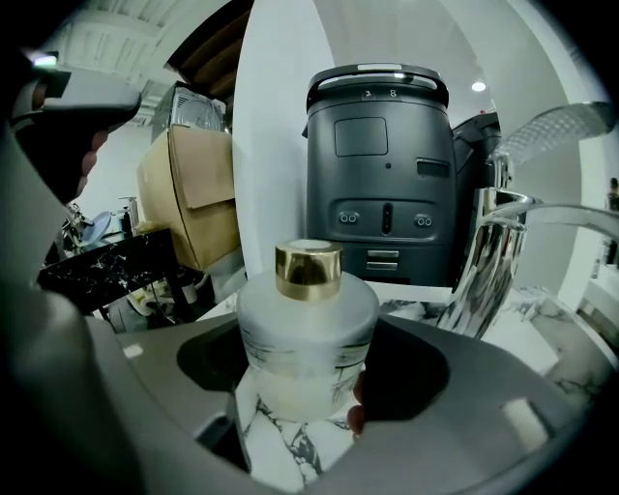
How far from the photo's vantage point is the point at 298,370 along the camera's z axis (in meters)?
0.049

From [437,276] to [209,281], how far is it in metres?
1.343

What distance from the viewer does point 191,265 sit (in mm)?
445

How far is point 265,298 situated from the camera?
0.060 meters

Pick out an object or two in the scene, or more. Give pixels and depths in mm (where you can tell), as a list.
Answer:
- chrome faucet (493, 256)
- tall dark grey bin (383, 175): 382 mm
- frosted round bottle (308, 334): 47 mm

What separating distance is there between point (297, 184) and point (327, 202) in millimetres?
345

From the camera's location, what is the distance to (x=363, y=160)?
39.0cm

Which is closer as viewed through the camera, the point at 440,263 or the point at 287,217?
the point at 440,263

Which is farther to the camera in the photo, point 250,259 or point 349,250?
point 250,259

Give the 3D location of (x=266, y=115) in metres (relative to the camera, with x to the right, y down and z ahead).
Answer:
(-0.169, -0.490, 0.447)

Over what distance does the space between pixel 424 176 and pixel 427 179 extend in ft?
0.041

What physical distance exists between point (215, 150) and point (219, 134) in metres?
0.070

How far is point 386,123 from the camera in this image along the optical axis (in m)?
0.335

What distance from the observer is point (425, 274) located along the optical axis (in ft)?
1.353

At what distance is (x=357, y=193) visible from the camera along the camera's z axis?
422 millimetres

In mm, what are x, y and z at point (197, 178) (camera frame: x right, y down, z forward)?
(-340, -195, 359)

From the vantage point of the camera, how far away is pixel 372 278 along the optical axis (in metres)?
0.466

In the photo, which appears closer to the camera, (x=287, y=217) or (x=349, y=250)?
(x=349, y=250)
